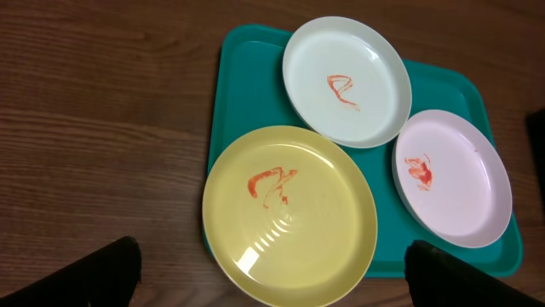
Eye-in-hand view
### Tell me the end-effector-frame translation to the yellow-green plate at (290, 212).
Right 1.9 cm, then down 11.2 cm, then forward 16.5 cm

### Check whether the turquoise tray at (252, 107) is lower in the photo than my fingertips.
No

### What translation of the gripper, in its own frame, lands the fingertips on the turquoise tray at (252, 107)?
Left 2.5 cm, then down 2.4 cm, then forward 25.6 cm

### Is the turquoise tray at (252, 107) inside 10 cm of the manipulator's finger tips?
No

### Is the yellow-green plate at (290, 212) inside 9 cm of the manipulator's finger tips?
No

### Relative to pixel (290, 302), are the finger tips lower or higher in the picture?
Higher

